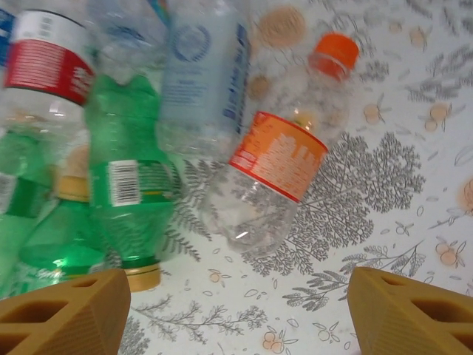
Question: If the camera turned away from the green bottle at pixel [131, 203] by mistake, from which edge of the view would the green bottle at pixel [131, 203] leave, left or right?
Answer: Left

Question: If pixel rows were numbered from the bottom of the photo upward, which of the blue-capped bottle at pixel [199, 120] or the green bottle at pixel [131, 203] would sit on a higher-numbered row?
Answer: The blue-capped bottle

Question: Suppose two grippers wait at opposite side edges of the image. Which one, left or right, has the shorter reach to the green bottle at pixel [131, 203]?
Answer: Left

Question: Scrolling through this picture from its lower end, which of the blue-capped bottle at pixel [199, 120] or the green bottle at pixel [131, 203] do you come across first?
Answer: The green bottle

